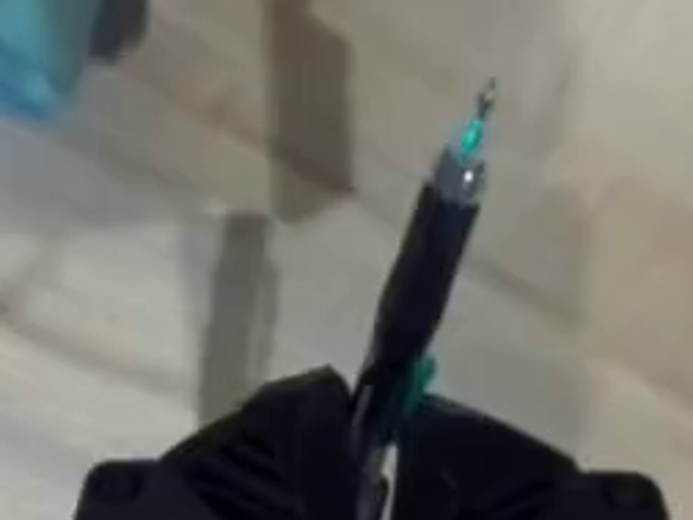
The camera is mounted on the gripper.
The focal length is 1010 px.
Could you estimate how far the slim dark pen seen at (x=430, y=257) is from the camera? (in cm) 18.7 centimetres.
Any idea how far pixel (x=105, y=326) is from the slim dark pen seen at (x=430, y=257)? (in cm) 11.6 centimetres.
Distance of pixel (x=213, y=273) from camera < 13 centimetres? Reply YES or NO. NO.
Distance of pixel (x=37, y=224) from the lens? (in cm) 25.5 centimetres.
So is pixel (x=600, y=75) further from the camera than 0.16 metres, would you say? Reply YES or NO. YES.
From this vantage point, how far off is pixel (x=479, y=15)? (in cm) 24.3 centimetres.
